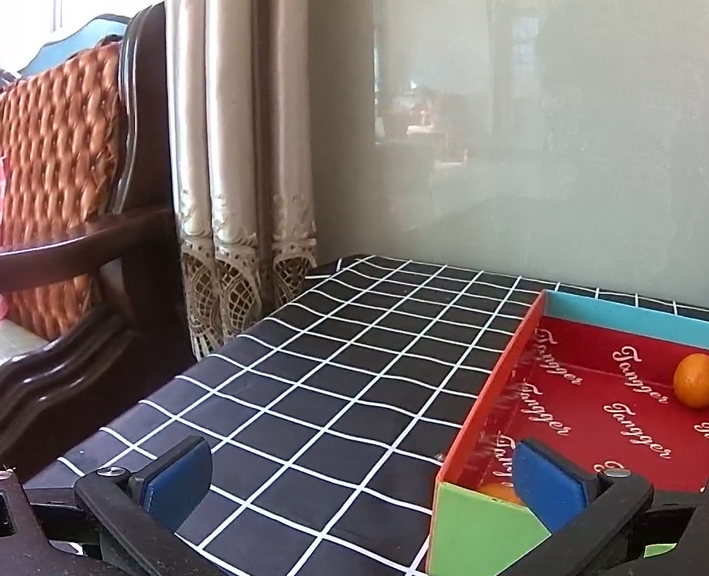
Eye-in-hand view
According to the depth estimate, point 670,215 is 49.8 cm from the camera.
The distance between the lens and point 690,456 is 25.1 cm.
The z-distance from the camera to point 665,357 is 32.6 cm.
